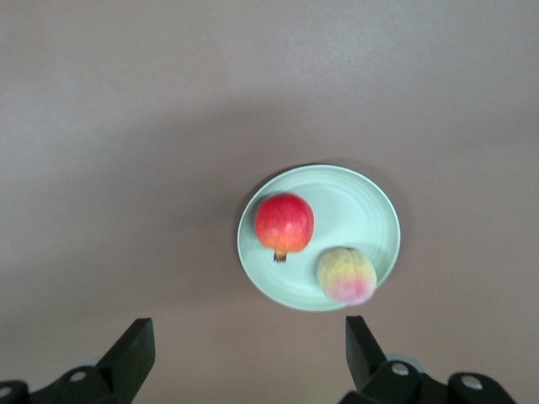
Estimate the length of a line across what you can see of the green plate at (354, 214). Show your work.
True size ≈ 22.5 cm
Edges: (249, 277), (386, 196)
Size in pixels = √((386 − 249)² + (277 − 196)²) = 159 px
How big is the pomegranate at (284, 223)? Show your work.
True size ≈ 7.6 cm
Edges: (267, 198), (302, 249)
Size in pixels = √((302 − 267)² + (249 − 198)²) = 62 px
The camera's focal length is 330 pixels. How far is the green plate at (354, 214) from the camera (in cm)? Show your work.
Distance from the camera = focal length × true size / size in pixels = 330 × 22.5 / 159 = 46.7 cm
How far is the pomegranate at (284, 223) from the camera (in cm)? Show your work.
Distance from the camera = focal length × true size / size in pixels = 330 × 7.6 / 62 = 40.5 cm
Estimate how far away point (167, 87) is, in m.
0.414
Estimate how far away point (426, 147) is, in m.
0.421
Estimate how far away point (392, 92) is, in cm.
40.0
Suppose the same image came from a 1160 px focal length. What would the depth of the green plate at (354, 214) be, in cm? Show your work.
Distance from the camera = focal length × true size / size in pixels = 1160 × 22.5 / 159 = 164.2 cm
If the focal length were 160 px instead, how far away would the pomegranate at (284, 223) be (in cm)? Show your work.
Distance from the camera = focal length × true size / size in pixels = 160 × 7.6 / 62 = 19.6 cm
